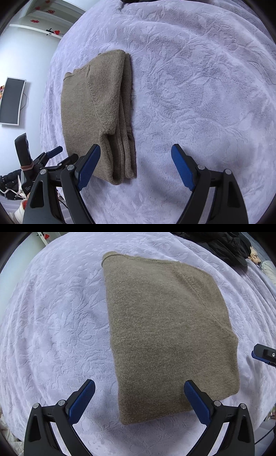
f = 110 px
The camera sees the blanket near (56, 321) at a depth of 167 mm.
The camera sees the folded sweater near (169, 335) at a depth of 124 mm.
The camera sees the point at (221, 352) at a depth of 135 mm.
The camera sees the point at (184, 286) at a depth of 155 mm.
